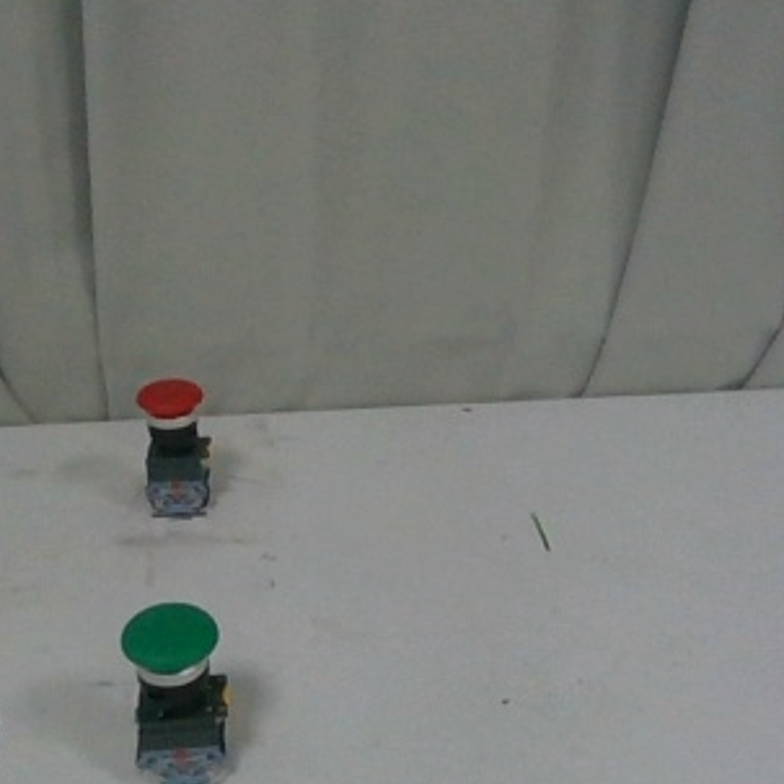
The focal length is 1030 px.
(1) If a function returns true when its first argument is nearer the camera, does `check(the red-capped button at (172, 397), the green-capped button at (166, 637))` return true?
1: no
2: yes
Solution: 1
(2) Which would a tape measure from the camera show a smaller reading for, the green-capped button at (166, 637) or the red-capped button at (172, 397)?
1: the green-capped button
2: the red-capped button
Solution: 1
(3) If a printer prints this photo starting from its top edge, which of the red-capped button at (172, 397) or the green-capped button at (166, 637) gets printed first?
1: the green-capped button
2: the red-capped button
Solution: 2
